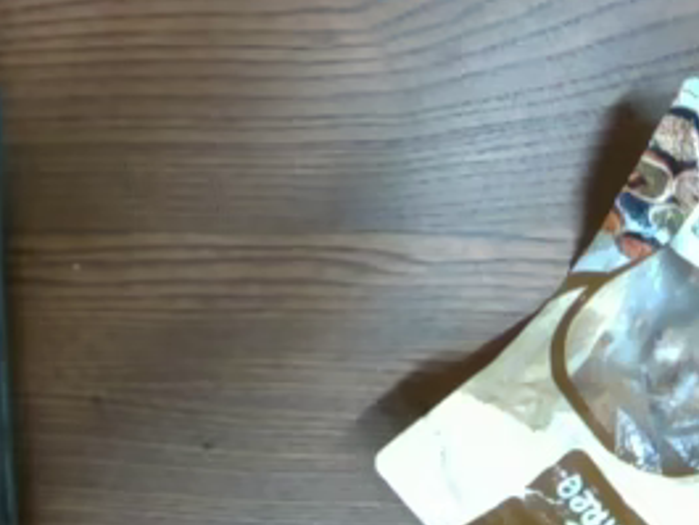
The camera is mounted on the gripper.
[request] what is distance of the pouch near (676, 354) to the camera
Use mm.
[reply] That's 356 mm.
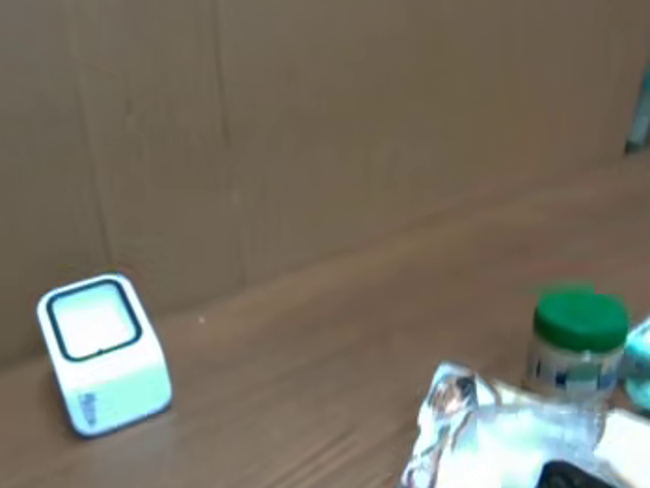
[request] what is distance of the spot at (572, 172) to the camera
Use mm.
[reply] That's 968 mm.
